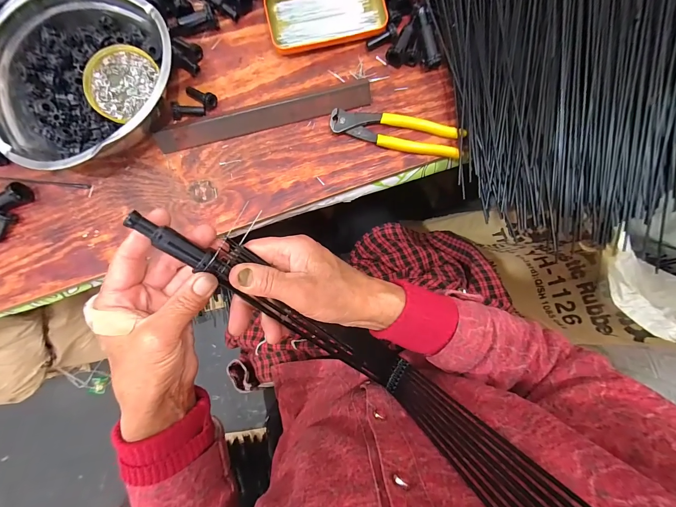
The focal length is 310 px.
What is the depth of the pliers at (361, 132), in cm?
37.5
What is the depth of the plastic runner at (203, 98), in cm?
37.7
